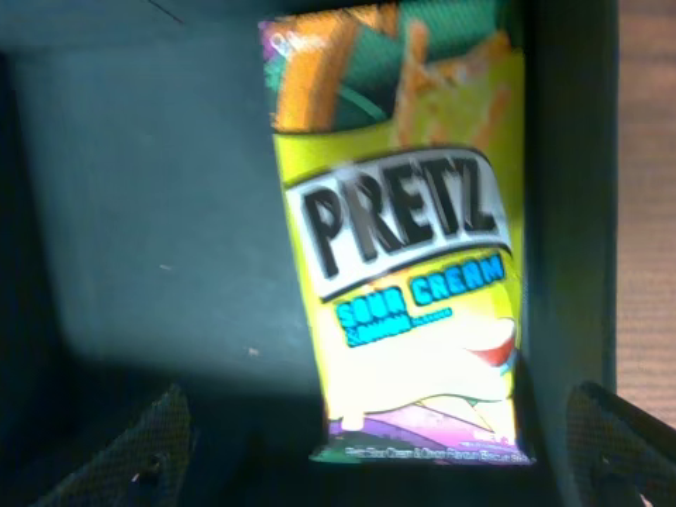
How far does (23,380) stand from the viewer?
0.183m

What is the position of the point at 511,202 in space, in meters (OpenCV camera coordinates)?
(0.051, -0.015, 0.129)

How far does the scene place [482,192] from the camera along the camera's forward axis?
128mm

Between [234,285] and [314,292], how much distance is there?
0.054m

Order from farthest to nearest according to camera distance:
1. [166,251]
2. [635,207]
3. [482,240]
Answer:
[166,251] > [635,207] > [482,240]

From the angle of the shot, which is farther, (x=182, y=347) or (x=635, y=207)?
(x=182, y=347)

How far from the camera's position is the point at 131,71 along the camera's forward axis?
0.178 meters

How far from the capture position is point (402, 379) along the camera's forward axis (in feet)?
0.458

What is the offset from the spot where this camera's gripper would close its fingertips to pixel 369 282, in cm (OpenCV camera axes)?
(0.3, -2.6, 4.2)

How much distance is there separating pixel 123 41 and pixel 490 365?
174 millimetres

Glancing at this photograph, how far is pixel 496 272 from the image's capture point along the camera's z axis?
13.0 centimetres

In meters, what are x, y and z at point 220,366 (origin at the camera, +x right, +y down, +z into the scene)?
(-0.048, 0.047, 0.192)

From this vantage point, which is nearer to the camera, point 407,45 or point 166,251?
point 407,45

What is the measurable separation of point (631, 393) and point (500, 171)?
10.9 cm

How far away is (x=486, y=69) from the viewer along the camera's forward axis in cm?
12.7

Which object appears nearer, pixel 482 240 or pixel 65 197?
pixel 482 240

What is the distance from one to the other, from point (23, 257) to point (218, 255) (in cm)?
7.6

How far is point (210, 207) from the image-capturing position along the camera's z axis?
7.17 inches

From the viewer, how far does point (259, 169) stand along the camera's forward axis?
0.578 feet

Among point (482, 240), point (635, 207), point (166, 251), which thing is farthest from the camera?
point (166, 251)

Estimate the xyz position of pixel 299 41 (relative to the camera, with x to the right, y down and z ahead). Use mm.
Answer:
(-11, -64, 137)

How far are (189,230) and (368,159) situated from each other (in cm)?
8.6

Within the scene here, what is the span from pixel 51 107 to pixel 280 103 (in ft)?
0.344

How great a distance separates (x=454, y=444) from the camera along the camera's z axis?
0.142 metres

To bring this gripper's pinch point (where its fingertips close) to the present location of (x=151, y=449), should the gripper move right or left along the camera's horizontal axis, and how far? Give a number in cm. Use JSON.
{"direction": "left", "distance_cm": 3.9}

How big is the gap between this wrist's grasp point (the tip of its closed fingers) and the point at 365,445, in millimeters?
62

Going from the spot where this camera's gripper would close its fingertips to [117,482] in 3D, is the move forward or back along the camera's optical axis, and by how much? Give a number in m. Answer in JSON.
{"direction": "back", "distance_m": 0.022}
